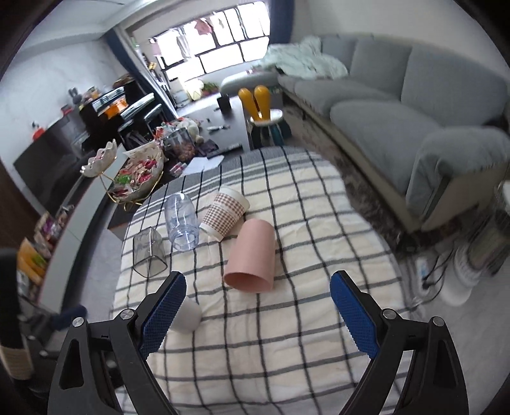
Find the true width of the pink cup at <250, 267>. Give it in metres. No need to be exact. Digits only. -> 0.07
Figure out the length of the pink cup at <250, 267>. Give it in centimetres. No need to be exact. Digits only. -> 12
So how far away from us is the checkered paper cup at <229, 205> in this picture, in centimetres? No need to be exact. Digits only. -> 37
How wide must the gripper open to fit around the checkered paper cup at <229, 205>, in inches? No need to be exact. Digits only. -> 2
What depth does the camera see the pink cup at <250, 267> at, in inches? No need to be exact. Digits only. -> 10
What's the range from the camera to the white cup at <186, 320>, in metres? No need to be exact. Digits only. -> 0.27
